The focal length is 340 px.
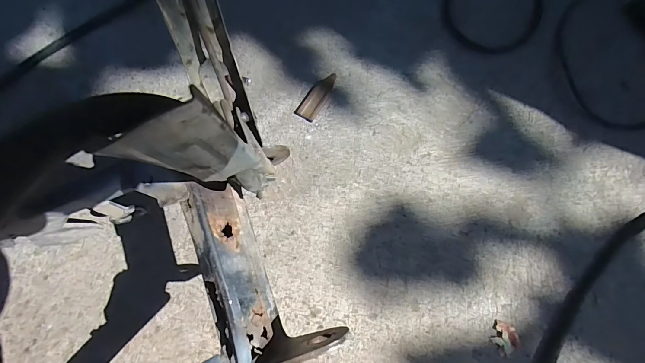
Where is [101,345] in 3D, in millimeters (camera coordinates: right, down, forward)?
(-228, 170, 348)

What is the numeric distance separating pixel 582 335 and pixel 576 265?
0.228 ft

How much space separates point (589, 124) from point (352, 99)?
276 mm

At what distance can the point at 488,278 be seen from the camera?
0.359m

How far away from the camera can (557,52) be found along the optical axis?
0.411m

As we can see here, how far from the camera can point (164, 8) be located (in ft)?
0.445

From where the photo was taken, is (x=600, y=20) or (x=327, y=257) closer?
(x=327, y=257)

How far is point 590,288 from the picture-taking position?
356 millimetres

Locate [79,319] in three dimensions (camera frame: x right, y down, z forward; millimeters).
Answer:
(-254, 144, 351)

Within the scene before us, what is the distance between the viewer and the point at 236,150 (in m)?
0.122

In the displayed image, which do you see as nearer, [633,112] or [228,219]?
[228,219]

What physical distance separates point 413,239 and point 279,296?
0.157 meters

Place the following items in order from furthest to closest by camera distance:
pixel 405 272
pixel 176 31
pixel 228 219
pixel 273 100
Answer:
pixel 273 100 → pixel 405 272 → pixel 228 219 → pixel 176 31

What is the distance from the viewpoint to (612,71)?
406 millimetres

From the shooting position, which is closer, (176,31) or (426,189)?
(176,31)

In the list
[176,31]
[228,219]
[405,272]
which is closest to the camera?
[176,31]

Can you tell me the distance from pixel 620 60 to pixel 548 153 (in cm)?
15.7

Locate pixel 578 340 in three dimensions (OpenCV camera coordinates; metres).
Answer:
(0.263, 0.164, 0.346)

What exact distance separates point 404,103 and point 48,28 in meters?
0.446

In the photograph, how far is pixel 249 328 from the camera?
7.27 inches

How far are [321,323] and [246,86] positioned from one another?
283mm

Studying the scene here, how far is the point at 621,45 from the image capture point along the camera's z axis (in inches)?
16.21

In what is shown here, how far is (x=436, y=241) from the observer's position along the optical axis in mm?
366
